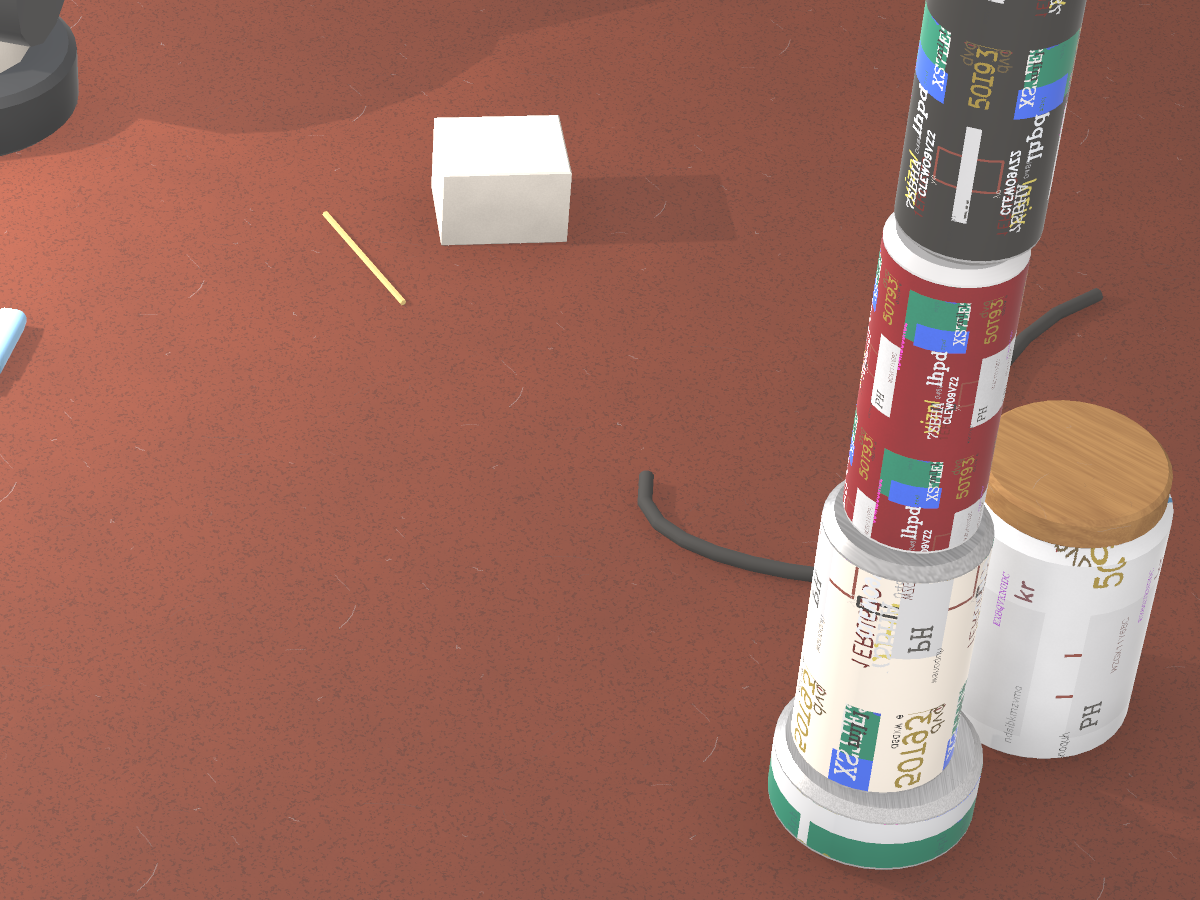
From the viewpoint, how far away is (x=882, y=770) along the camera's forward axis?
51.71 inches

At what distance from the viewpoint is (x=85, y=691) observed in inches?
54.77

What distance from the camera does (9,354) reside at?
5.082ft

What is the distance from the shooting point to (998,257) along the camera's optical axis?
116.4 cm

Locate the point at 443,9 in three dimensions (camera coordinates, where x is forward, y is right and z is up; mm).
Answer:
(1806, -85, 238)

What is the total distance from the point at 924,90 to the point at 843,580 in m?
0.214

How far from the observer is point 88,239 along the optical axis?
1628 millimetres

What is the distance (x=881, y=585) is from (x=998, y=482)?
98 millimetres

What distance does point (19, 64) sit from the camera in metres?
1.678

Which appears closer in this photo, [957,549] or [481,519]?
[957,549]

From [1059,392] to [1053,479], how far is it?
264mm

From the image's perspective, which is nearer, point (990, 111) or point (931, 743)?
point (990, 111)

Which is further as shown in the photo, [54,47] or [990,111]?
[54,47]

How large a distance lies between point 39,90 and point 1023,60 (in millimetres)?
698

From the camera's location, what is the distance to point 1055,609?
133.6 cm

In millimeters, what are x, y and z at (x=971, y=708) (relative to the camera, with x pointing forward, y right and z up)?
(1388, 154, -107)

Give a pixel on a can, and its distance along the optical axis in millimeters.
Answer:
(930, 395), 1200 millimeters

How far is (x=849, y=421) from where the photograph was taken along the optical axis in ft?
5.120
